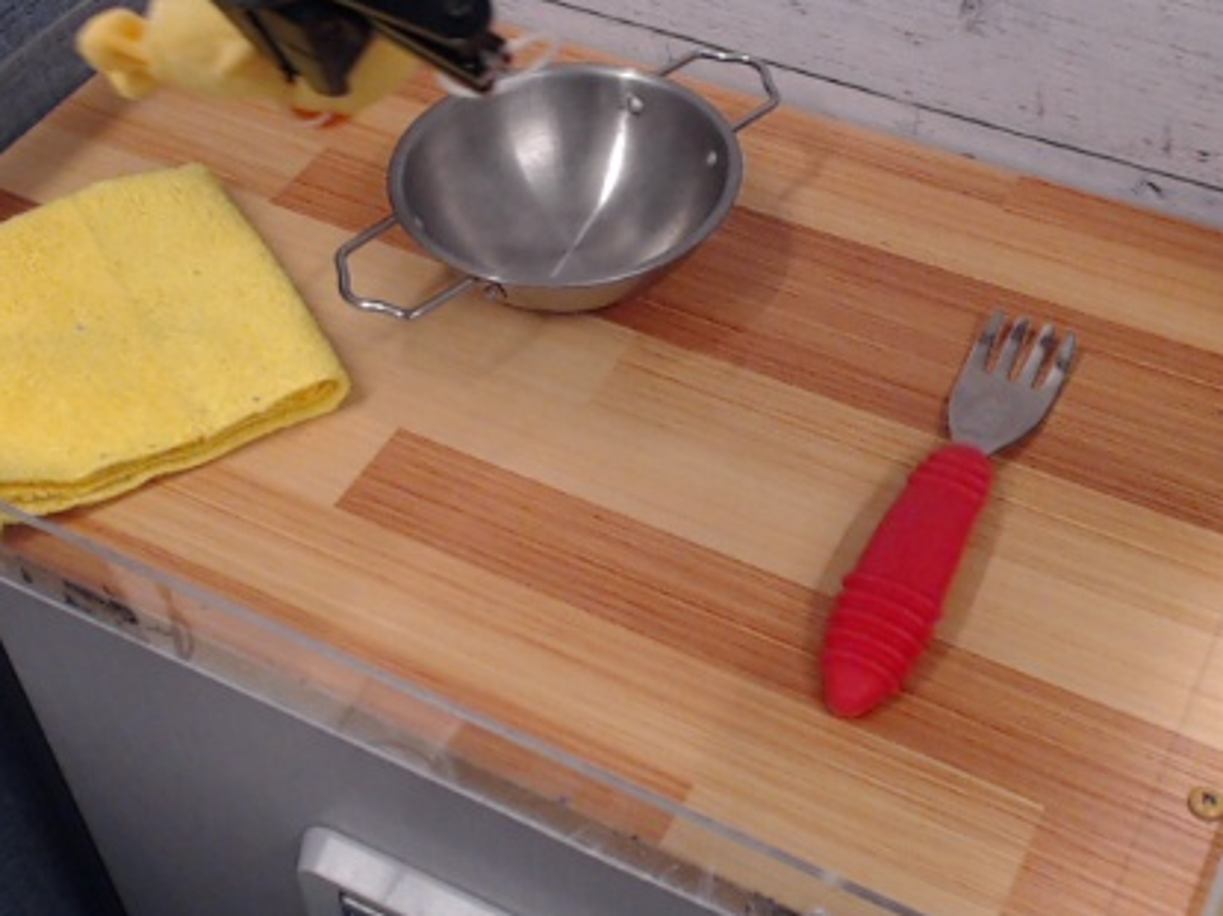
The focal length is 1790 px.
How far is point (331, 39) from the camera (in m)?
0.358
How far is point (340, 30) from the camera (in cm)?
35.9
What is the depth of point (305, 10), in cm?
35.3
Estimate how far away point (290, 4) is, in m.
0.354
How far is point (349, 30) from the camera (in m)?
0.363
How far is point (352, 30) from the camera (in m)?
0.364
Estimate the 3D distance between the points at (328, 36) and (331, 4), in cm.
0.7
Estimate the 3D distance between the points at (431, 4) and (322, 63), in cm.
4.6
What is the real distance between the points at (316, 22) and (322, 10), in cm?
0.3
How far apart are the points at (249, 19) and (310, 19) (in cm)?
3.1
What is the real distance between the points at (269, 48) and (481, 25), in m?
0.082
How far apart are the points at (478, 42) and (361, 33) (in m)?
0.034
